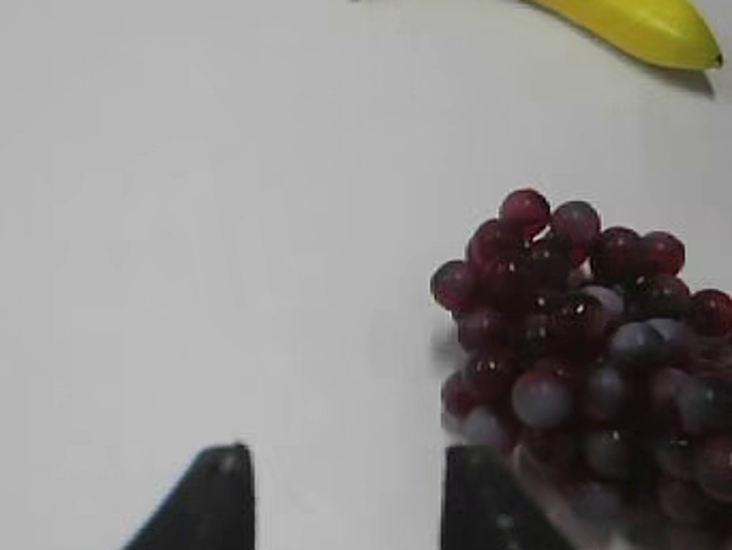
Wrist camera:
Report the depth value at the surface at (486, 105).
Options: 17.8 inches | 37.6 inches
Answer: 17.8 inches
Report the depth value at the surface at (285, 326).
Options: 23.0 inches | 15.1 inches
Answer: 15.1 inches
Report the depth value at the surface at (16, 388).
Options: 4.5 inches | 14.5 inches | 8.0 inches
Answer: 14.5 inches
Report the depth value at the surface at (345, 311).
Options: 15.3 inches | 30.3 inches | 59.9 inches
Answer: 15.3 inches
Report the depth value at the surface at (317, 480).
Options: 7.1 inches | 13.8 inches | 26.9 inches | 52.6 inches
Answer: 13.8 inches
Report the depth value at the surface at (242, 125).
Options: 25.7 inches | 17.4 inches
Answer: 17.4 inches
